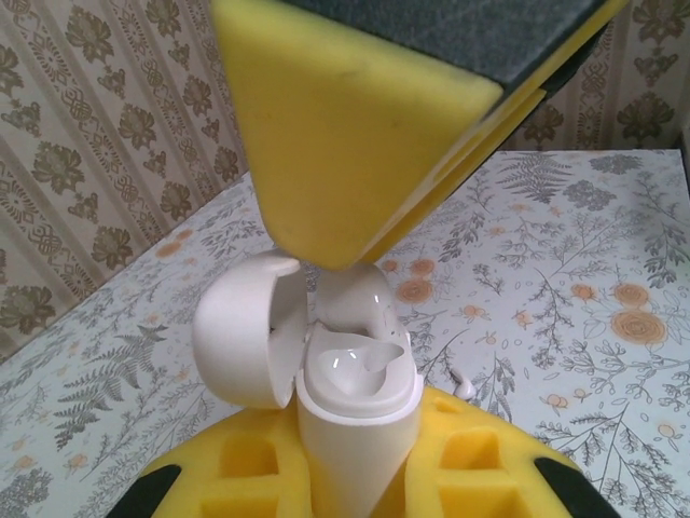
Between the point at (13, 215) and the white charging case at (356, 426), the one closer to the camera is the white charging case at (356, 426).
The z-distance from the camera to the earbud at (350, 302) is 7 cm.
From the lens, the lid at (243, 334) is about 6 cm away.
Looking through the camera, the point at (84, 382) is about 45 cm away.
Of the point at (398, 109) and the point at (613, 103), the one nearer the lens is the point at (398, 109).
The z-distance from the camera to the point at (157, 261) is 63 cm.
